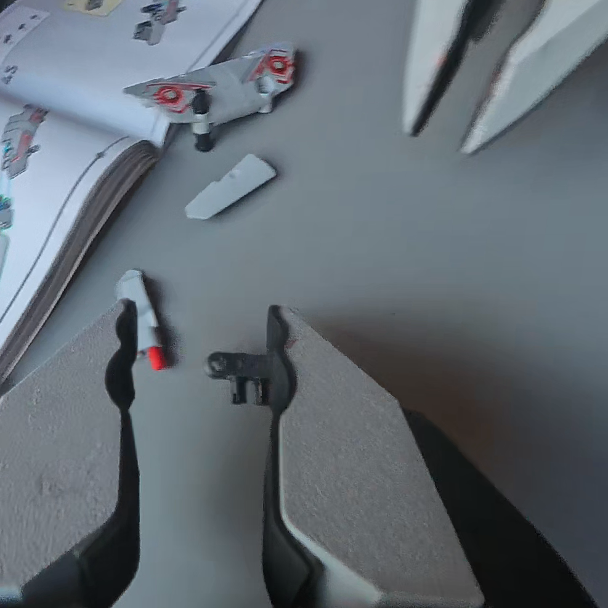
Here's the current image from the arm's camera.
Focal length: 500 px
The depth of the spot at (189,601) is 13.6 cm.
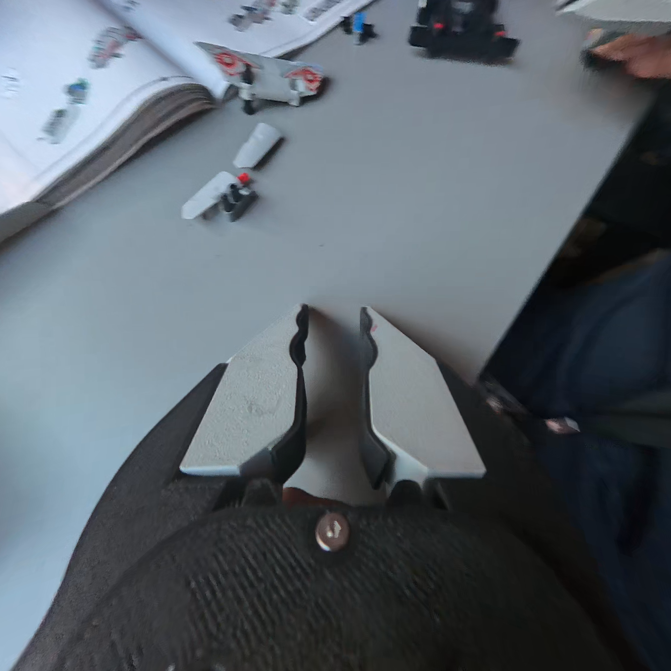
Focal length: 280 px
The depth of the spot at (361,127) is 19.7 cm.
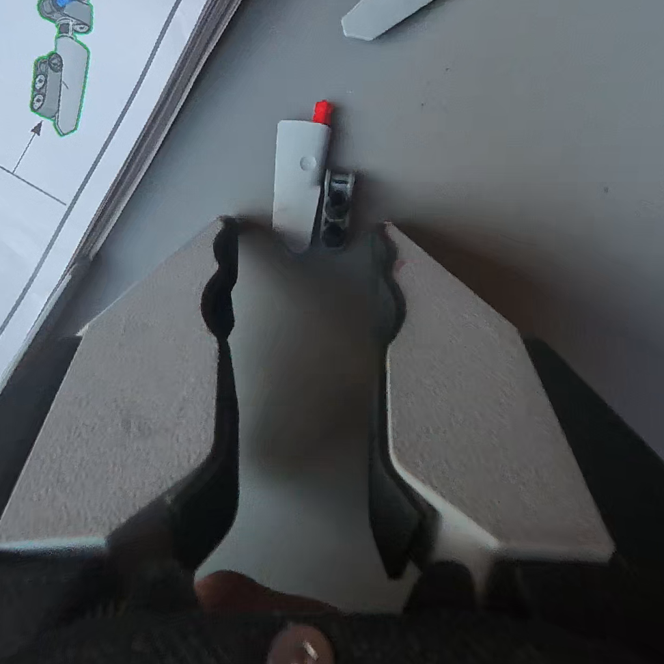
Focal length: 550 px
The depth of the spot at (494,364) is 9.1 cm.
